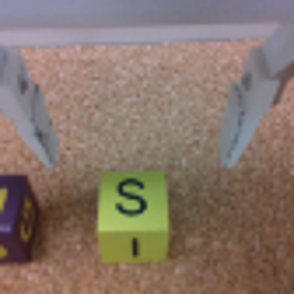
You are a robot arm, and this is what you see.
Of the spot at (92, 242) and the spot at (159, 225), the spot at (159, 225) is higher.
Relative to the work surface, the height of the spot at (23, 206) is 1 inch.
